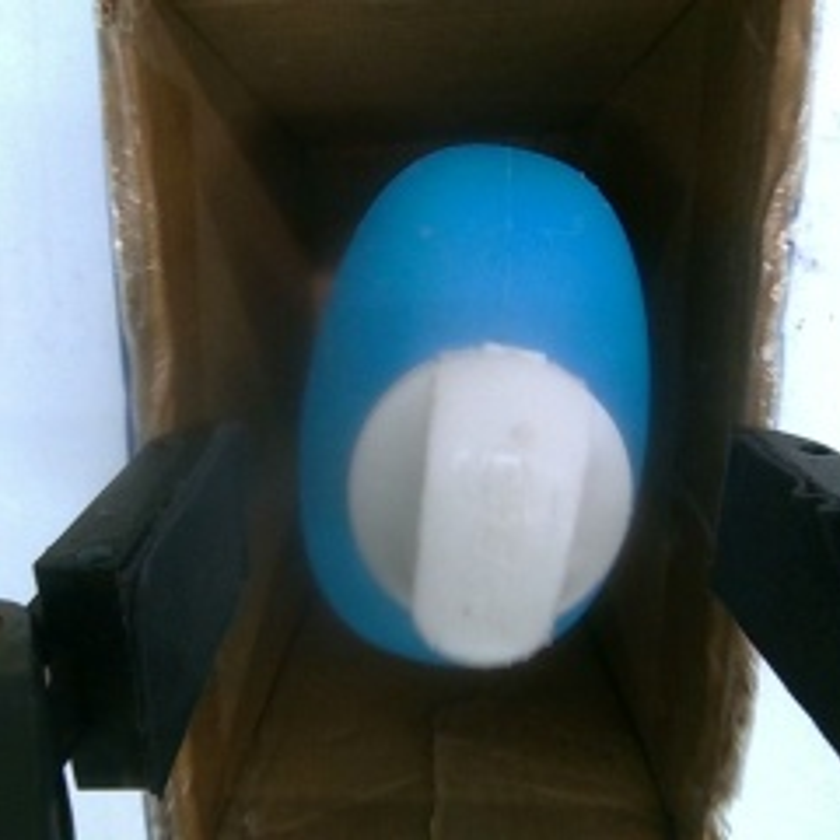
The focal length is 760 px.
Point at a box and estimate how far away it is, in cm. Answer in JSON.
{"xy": [274, 96], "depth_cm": 18.1}
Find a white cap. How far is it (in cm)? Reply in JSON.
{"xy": [491, 481], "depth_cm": 8.0}
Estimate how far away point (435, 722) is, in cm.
17.0
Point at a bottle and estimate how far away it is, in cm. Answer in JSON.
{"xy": [477, 390], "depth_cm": 8.3}
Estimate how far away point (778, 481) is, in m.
0.08
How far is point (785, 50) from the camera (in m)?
0.11
